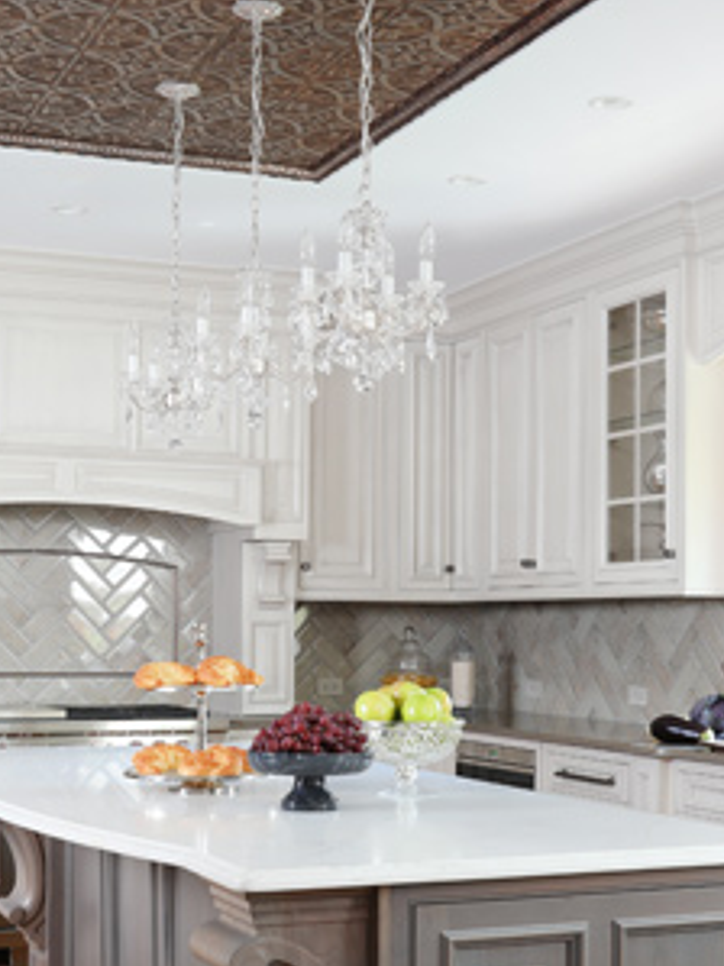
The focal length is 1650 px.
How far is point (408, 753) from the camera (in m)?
3.252
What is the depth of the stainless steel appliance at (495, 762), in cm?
591.2
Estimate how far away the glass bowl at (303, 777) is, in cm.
315.1
